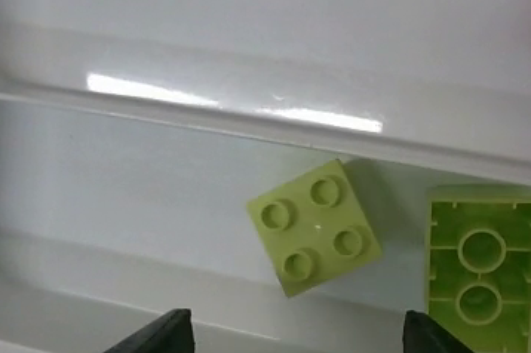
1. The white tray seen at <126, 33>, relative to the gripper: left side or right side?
Left!
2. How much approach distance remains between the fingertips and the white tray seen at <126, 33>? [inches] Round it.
4 inches along the approach axis.
